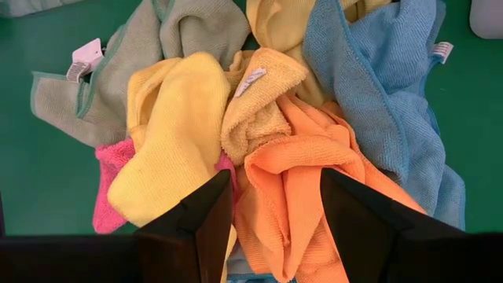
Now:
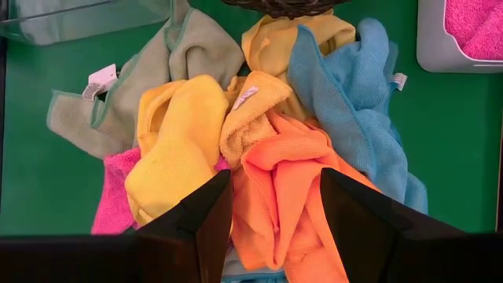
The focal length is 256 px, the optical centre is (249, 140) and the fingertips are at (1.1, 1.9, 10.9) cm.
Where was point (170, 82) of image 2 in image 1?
[161, 62]
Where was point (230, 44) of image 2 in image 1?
[232, 11]
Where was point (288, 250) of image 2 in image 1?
[300, 263]
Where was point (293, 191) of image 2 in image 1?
[308, 202]
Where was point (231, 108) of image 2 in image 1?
[233, 94]
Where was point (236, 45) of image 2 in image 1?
[239, 11]
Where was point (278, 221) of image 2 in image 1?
[289, 233]
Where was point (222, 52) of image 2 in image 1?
[223, 21]
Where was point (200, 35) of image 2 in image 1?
[195, 1]
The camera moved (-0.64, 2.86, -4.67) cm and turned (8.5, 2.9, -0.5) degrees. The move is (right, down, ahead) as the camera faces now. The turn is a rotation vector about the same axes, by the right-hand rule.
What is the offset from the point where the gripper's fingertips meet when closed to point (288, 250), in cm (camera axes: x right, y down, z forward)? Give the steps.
Match in image 1: (300, 263)
Lens distortion: small
With the camera's turn undone = (300, 263) rotated by (-8.5, -2.9, 0.5) degrees = (289, 313)
Disparity in y = 313 - 250 = 63 px
Pixels from centre = 313 - 140 = 173 px
Depth = (focal length * move down - pixels from centre * move ahead) / disparity = (256 * 2.86 - 173 * (-4.67)) / 63 = (732.16 - (-807.91)) / 63 = 1540.07 / 63 = 24.4 cm
Right of the camera = (x - centre x) * depth / focal length = (288 - 249) * 24.4 / 256 = 3.7 cm
Down from the camera = (y - centre y) * depth / focal length = (250 - 140) * 24.4 / 256 = 10.5 cm
Offset = (right, down, depth) - fingertips = (3.7, 10.5, 24.4) - (1.1, 1.9, 10.9) = (2.6, 8.6, 13.5) cm
Between the fingers? no
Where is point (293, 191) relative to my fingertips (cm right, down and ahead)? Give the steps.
Match in image 1: (308, 202)
Lens distortion: small
With the camera's turn undone = (308, 202) rotated by (-8.5, -2.9, 0.5) degrees = (296, 244)
Disparity in y = 244 - 191 = 53 px
Pixels from centre = 244 - 140 = 104 px
Depth = (focal length * move down - pixels from centre * move ahead) / disparity = (256 * 2.86 - 104 * (-4.67)) / 53 = (732.16 - (-485.68)) / 53 = 1217.84 / 53 = 23.0 cm
Right of the camera = (x - centre x) * depth / focal length = (293 - 249) * 23.0 / 256 = 4.0 cm
Down from the camera = (y - centre y) * depth / focal length = (191 - 140) * 23.0 / 256 = 4.6 cm
Offset = (right, down, depth) - fingertips = (4.0, 4.6, 23.0) - (1.1, 1.9, 10.9) = (2.9, 2.7, 12.1) cm
Between the fingers? no
